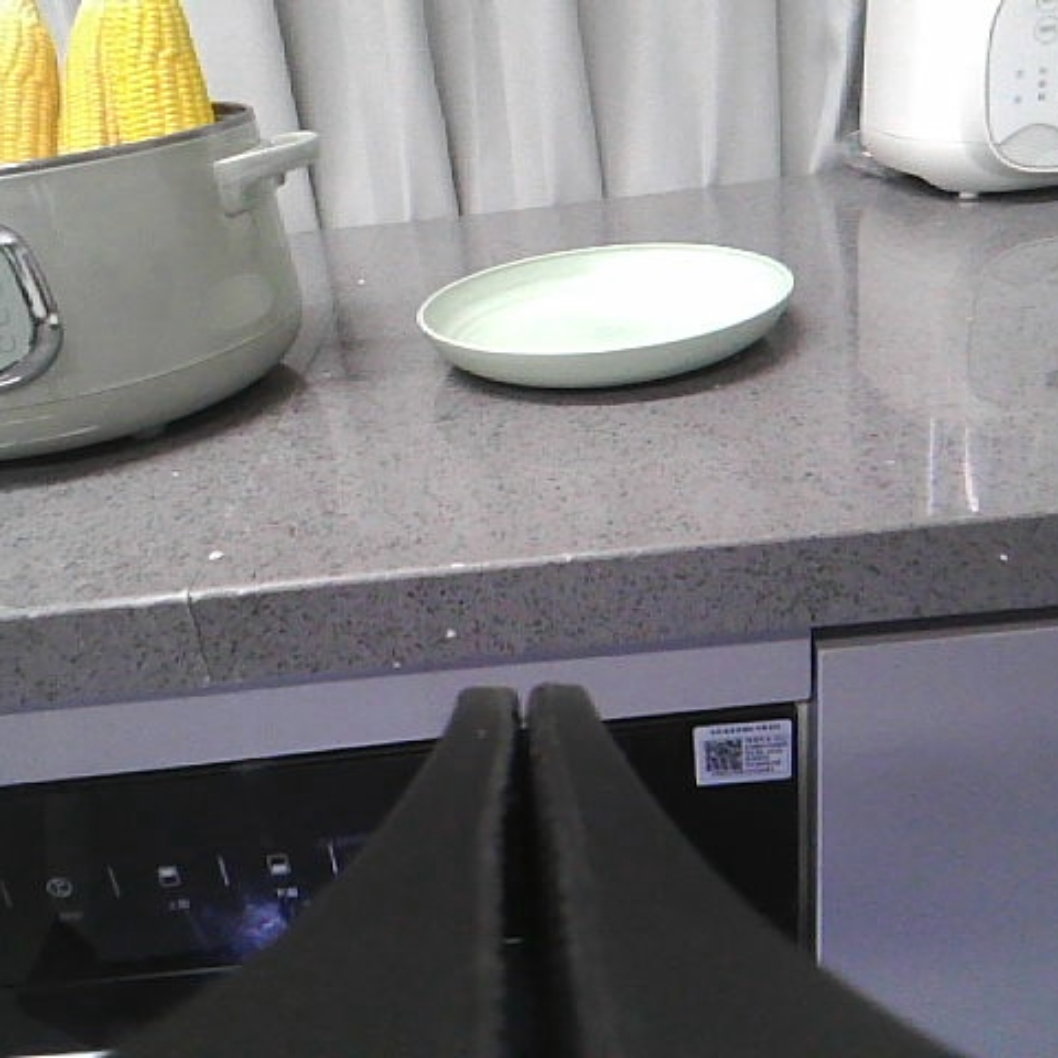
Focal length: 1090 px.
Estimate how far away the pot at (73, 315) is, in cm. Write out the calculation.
True size ~ 12.3 cm
Endpoints: (51, 159), (91, 441)
Apparent size = sqrt((91 - 51)**2 + (441 - 159)**2) = 285 px
Depth = focal length * true size / apparent size = 1090 * 12.3 / 285 = 47.0 cm
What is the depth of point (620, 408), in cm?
50.4
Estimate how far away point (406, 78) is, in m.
0.905
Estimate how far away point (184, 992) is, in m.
0.495
